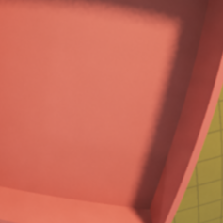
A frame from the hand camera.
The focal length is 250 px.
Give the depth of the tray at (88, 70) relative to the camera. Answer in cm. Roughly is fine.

Maybe 20 cm.

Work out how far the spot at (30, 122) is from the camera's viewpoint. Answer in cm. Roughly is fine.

The depth is 22 cm.

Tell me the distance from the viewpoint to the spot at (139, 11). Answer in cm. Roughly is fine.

Roughly 19 cm.

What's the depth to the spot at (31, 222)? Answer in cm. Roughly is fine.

20 cm from the camera.

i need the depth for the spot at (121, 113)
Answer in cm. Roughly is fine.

22 cm, roughly.

